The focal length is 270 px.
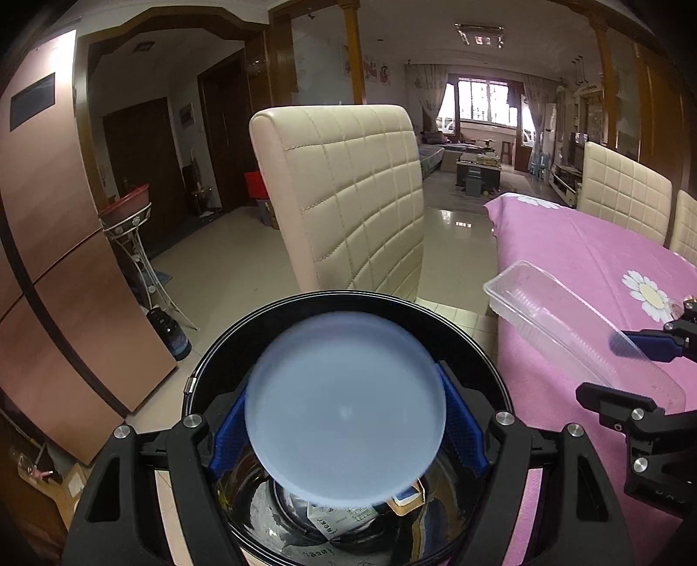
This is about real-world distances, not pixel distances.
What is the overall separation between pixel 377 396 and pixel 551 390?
166mm

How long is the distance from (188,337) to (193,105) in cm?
299.8

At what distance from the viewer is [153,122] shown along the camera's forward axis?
2.319m

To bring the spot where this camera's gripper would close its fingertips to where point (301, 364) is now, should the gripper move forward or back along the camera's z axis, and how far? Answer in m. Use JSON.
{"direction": "back", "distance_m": 0.040}

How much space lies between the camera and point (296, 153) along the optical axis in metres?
0.245

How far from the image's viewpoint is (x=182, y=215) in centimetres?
321.9

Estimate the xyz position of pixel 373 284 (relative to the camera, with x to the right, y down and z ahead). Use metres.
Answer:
(0.042, -0.019, 0.449)

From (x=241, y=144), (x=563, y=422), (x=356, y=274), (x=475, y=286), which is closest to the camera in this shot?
(x=563, y=422)

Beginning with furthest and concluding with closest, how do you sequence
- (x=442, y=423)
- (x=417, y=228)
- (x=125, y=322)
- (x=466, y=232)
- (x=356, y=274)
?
1. (x=466, y=232)
2. (x=125, y=322)
3. (x=417, y=228)
4. (x=356, y=274)
5. (x=442, y=423)

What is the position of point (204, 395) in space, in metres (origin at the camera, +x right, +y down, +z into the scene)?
(-0.094, 0.064, 0.148)

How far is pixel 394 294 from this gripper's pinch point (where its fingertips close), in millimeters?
436

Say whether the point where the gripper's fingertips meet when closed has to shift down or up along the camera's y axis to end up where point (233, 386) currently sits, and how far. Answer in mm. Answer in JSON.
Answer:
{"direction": "down", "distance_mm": 34}

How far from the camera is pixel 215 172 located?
283.1 cm

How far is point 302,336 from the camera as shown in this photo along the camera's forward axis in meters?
0.095

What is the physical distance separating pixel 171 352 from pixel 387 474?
4.754ft

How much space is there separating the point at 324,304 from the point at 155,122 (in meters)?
4.110

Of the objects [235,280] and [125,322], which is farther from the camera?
[235,280]

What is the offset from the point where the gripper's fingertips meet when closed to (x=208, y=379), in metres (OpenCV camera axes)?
(-0.094, 0.021, 0.026)

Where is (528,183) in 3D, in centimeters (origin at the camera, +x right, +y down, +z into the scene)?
(292.9, -184.2, 335.7)

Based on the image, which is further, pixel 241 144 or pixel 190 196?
pixel 190 196

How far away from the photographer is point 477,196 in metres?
2.791

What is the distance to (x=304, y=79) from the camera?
195.7cm

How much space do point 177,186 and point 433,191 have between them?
349.2cm

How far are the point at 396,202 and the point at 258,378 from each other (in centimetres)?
44.8

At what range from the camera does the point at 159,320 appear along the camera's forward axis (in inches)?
44.33

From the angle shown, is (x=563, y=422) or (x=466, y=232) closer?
(x=563, y=422)

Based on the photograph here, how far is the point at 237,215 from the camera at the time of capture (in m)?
3.054
